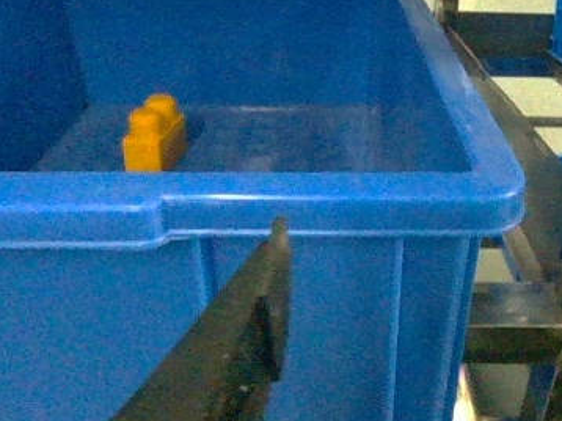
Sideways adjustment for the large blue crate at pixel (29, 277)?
4.5 inches left
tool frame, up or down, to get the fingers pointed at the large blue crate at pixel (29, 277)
down
